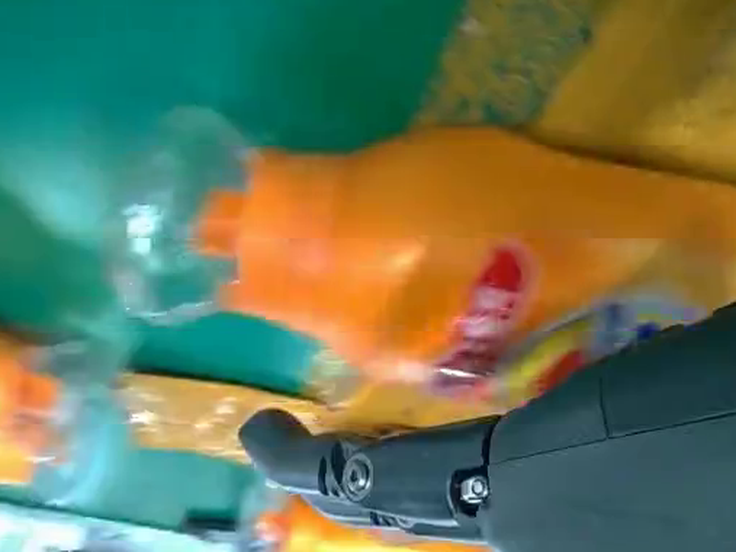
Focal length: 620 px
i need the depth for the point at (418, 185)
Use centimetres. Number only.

15.1

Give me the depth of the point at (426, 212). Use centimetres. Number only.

15.0

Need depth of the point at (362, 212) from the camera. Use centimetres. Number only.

15.3

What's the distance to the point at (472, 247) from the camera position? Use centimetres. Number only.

15.0

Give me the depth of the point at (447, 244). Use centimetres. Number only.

15.0

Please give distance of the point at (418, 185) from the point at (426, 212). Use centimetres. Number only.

0.7

